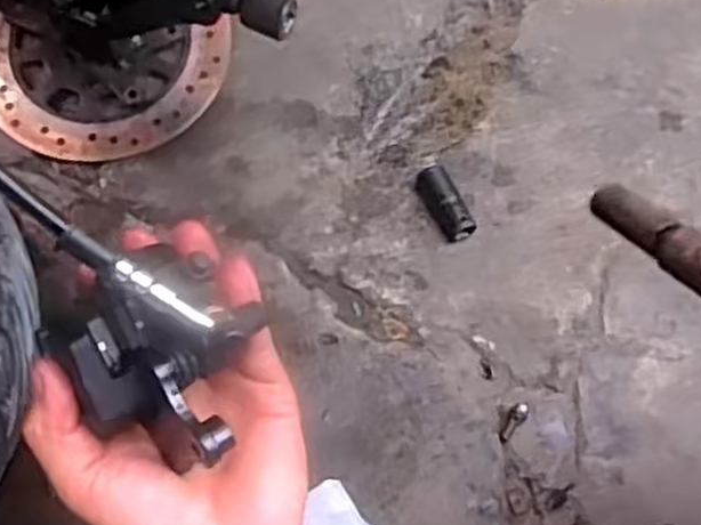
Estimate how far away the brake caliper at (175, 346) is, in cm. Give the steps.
Edges: (59, 347), (236, 440)
Real size ≈ 7.7 cm
Apparent size = sqrt((236 - 59)^2 + (440 - 347)^2) = 200 px
Focal length ≈ 880 px
Depth = focal length * real size / apparent size = 880 * 7.7 / 200 = 33.9 cm
